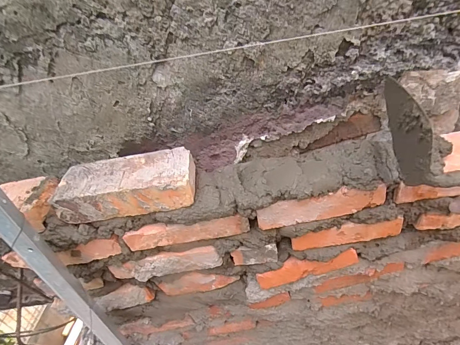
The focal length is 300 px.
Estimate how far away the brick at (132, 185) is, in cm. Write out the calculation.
Endpoints: (51, 200), (195, 175)
Real span ~ 20.7 cm
Span in pixels = sqrt((195 - 51)**2 + (200 - 175)**2) = 146 px
Distance = focal length * real span / span in pixels = 300 * 20.7 / 146 = 42.5 cm
